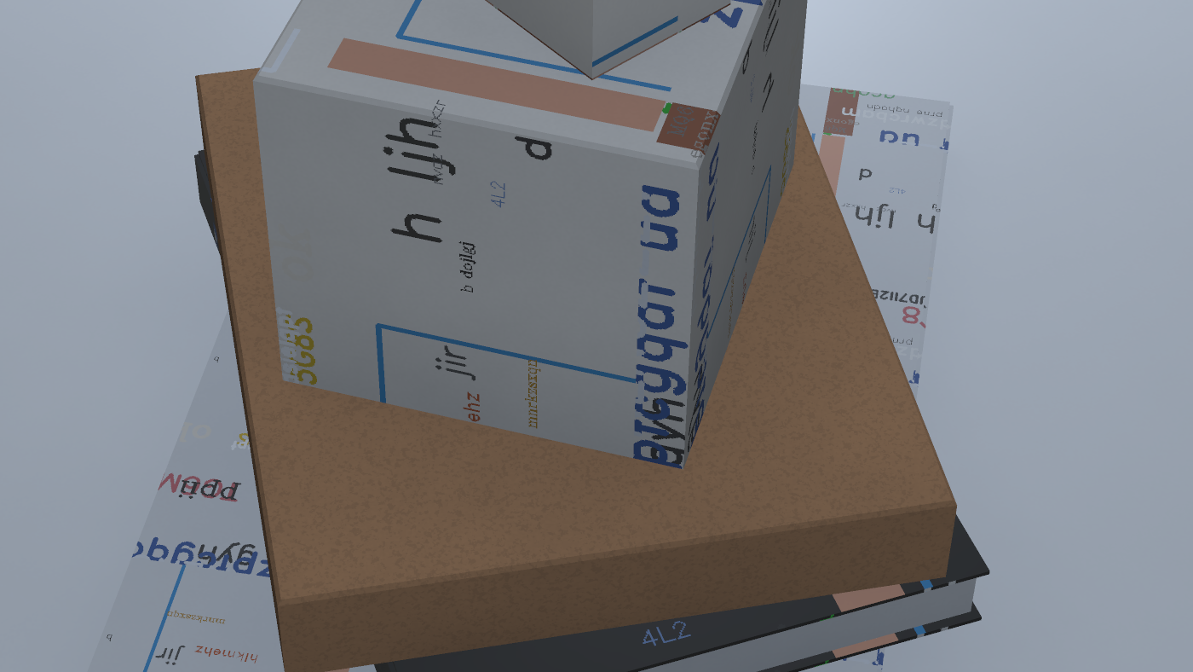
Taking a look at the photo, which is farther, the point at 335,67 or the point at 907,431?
the point at 907,431

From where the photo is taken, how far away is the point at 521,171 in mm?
476

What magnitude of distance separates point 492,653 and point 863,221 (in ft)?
0.532

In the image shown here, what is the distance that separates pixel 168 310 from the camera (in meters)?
0.623

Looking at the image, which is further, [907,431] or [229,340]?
[229,340]

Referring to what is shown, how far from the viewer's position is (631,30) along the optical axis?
1.568ft

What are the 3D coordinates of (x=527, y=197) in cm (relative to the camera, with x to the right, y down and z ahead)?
(-1.2, -2.5, 48.0)

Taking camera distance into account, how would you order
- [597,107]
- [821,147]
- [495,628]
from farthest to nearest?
[821,147]
[495,628]
[597,107]

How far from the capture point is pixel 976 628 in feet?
1.838

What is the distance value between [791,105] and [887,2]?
6.21 inches

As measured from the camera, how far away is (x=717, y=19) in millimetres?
492

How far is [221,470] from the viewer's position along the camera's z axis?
1.866 feet

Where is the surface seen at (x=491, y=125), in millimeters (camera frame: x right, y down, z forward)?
(-18, -37, 471)

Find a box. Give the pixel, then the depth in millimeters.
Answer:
(521,213), 483 millimeters

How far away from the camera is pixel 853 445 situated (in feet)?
1.720

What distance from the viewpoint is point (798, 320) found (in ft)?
1.800

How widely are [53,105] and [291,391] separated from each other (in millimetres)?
174

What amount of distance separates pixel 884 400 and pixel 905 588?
1.45 inches
